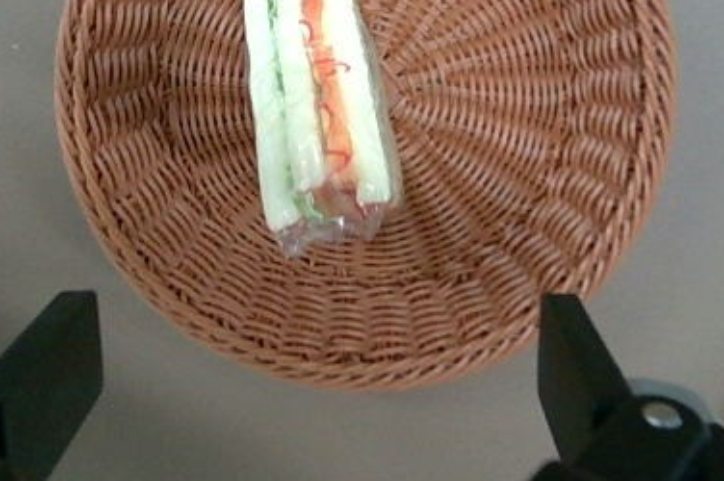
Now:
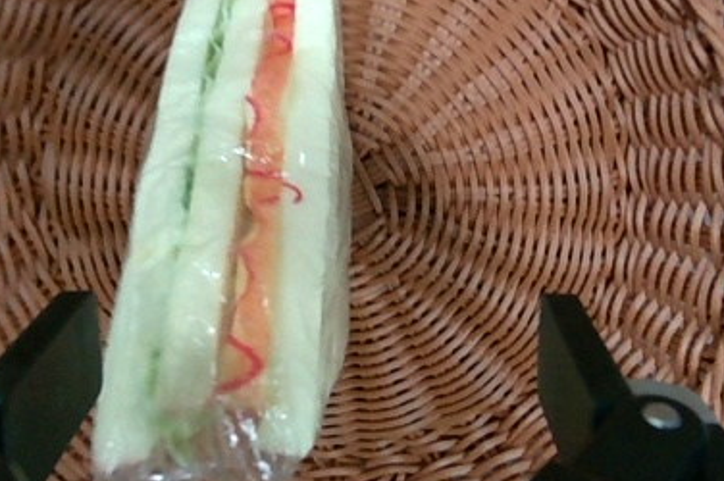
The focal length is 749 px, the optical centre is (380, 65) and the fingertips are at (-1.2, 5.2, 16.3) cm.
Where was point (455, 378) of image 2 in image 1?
[484, 197]
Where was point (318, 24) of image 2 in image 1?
out of view
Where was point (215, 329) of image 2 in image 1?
[319, 146]
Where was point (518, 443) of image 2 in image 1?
[537, 230]
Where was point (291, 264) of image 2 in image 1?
[353, 103]
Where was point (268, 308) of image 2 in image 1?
[346, 126]
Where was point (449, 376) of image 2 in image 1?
[479, 196]
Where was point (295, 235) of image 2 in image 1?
[351, 88]
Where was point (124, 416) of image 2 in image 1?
[280, 197]
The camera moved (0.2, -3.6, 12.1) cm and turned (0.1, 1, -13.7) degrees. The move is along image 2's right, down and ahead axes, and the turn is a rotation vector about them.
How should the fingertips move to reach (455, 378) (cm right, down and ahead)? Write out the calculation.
Same point in image 1: (484, 197)
Lens distortion: small
With the camera's turn undone = (484, 197) rotated by (-0.1, -1, 13.7) degrees = (437, 217)
Shift in y = 217 - 378 = -161 px
Pixels from centre = 217 - 65 = 152 px
Depth = (focal length * move down - pixels from centre * move ahead) / shift = (749 * (-3.6) - 152 * 12.1) / (-161) = (-2696.4 - 1839.2) / (-161) = -4535.6 / (-161) = 28.2 cm
Right of the camera = (x - centre x) * depth / focal length = (455 - 380) * 28.2 / 749 = 2.8 cm
Down from the camera = (y - centre y) * depth / focal length = (378 - 65) * 28.2 / 749 = 11.8 cm
Offset = (right, down, depth) - fingertips = (2.8, 11.8, 28.2) - (-1.2, 5.2, 16.3) = (4.0, 6.6, 11.9) cm
Is that point where the fingertips would close? no
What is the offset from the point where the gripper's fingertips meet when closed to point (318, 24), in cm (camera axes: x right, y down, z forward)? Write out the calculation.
Same point in image 1: out of view, so can't triangulate
Depth by eye ≈ 21.9 cm
Right of the camera = (x - centre x) * depth / focal length = (318 - 380) * 21.9 / 749 = -1.8 cm
Down from the camera = (y - centre y) * depth / focal length = (24 - 65) * 21.9 / 749 = -1.2 cm
Offset = (right, down, depth) - fingertips = (-1.8, -1.2, 21.9) - (-1.2, 5.2, 16.3) = (-0.6, -6.4, 5.6) cm
Is that point where the fingertips would close? no
